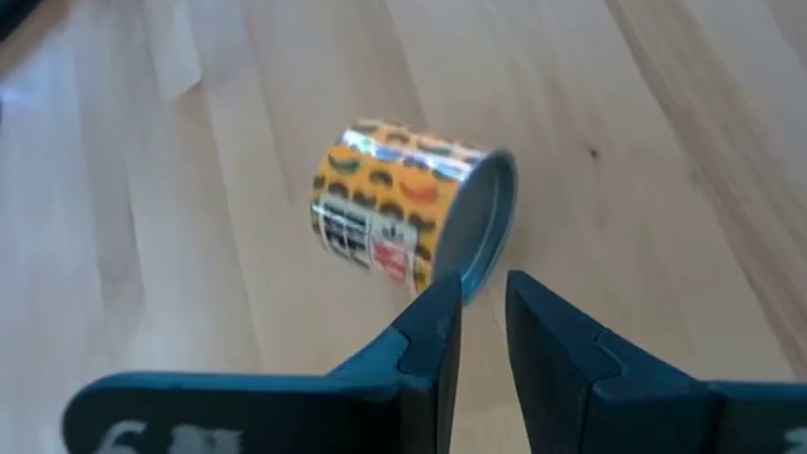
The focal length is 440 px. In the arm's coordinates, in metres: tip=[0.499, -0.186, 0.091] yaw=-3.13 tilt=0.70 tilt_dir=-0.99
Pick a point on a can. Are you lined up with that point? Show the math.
Can: at (413, 188)
Where the gripper would land, going straight down: (548, 299)
Error right in the image ≈ -0.030 m
Error up in the image ≈ 0.034 m
Image right, in the arm's axes = (cos(yaw), sin(yaw)) = (cos(-3.13), sin(-3.13)) = (-1.000, -0.012)
Image up, in the arm's axes = (-sin(yaw), cos(yaw)) = (0.012, -1.000)
Move = error right × image right + error up × image up = -0.030 × (-1.000, -0.012) + 0.034 × (0.012, -1.000) = (0.030, -0.034) m
New position = tip + move = (0.499, -0.186) + (0.030, -0.034) = (0.529, -0.220) m
Distance to move = √(0.030² + (-0.034)²) = 0.045 m
Lined up (within 0.02 m)? 0.045 ≥ 0.02, so no
